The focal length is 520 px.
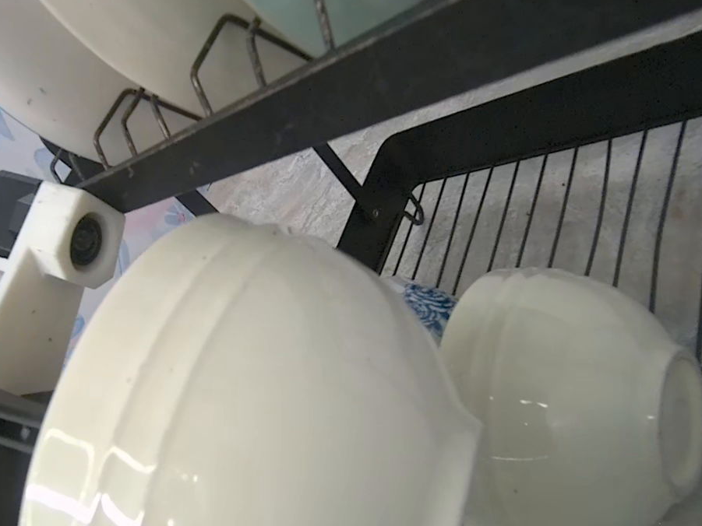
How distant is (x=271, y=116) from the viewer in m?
0.134

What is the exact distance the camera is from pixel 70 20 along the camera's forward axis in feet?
0.440

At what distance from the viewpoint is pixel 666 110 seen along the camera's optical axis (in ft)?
1.172

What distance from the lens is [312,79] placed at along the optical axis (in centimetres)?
12.2

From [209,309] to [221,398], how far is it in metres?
0.015

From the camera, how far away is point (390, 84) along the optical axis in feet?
0.385

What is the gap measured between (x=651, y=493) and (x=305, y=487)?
0.547 feet

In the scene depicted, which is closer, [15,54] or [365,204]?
[15,54]

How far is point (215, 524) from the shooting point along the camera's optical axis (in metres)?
0.068

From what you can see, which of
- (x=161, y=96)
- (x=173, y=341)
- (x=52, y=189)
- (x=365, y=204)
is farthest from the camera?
(x=365, y=204)

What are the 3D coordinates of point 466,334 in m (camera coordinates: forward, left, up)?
(0.221, -0.042, -0.028)

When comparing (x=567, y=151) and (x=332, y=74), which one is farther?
(x=567, y=151)

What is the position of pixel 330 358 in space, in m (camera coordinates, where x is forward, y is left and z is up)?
(0.085, 0.004, -0.015)

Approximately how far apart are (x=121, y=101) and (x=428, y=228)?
30.1 centimetres

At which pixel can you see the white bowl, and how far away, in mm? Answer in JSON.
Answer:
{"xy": [245, 485], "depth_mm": 71}

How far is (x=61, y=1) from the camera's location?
131mm

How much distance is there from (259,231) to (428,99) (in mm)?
44

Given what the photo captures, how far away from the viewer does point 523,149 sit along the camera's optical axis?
407 millimetres
